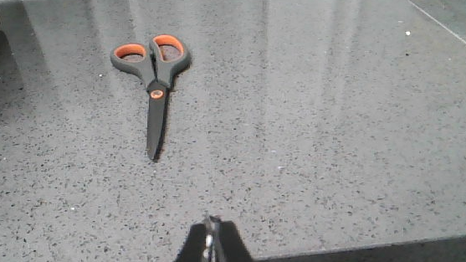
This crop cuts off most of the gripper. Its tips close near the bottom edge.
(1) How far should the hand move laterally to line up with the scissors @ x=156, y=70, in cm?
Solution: left by 5.3 cm
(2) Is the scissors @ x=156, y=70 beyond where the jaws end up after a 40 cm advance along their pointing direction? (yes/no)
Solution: no
